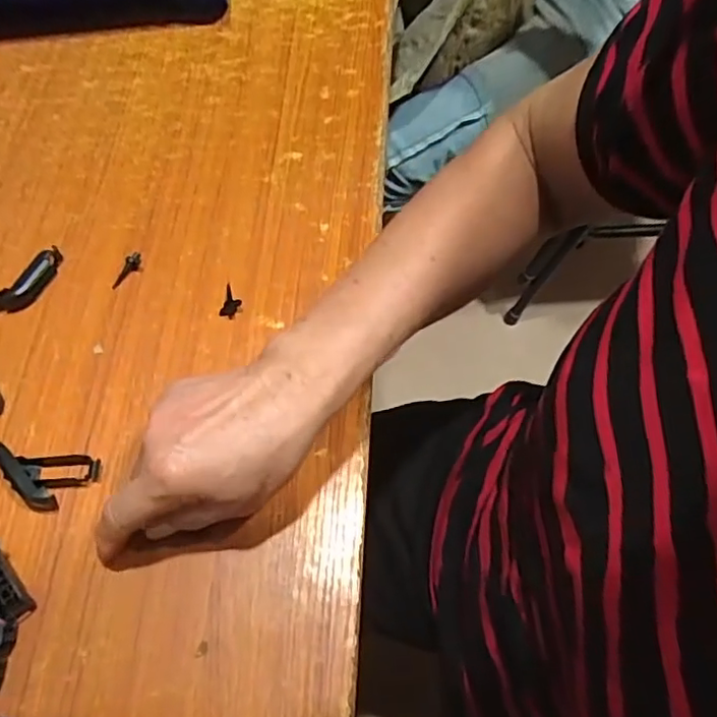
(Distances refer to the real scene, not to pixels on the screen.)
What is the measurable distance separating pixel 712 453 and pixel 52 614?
33.9 cm

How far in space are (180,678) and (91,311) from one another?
0.838 feet

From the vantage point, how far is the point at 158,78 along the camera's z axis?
535mm

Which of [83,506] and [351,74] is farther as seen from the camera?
[351,74]

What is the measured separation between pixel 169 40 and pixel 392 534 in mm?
473

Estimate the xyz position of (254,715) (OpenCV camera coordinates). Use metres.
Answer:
(-0.056, 0.192, 0.307)

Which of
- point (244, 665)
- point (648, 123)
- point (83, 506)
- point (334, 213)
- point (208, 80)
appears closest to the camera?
point (648, 123)

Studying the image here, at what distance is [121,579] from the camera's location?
0.338 m

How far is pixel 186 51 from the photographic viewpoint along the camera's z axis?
1.814ft

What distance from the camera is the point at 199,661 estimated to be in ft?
1.042

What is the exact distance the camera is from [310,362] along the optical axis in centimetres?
32.0

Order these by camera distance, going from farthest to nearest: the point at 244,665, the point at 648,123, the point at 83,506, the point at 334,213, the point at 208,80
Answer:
the point at 208,80, the point at 334,213, the point at 83,506, the point at 244,665, the point at 648,123

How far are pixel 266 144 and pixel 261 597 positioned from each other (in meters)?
0.350

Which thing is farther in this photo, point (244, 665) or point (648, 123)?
point (244, 665)

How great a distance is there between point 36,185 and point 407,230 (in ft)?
1.034

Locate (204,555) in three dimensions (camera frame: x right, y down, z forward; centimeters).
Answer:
(-9.2, 11.8, 34.6)

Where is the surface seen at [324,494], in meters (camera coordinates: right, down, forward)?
(-0.022, 0.085, 0.366)

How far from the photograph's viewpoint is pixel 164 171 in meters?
0.489

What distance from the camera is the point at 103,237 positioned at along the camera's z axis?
17.99 inches

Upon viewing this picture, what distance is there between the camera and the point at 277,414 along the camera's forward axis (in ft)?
1.011

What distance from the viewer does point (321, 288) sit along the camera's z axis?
1.441 ft

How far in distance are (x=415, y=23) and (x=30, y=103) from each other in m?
0.486

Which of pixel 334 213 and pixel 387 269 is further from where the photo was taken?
pixel 334 213
